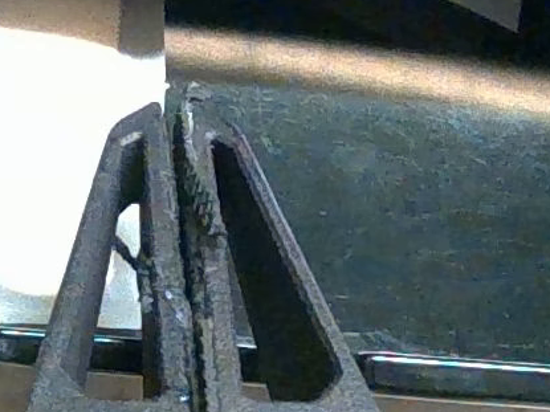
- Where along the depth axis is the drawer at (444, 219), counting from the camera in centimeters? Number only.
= 15
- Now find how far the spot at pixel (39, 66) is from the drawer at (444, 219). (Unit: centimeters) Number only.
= 7
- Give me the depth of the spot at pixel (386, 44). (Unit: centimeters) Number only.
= 16
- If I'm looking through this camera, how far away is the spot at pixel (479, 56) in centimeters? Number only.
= 16
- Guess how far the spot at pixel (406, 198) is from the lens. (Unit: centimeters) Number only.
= 15
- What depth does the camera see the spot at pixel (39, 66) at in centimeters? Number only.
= 14
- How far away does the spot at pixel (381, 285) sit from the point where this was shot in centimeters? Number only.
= 15
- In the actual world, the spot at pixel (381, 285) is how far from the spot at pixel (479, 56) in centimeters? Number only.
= 5
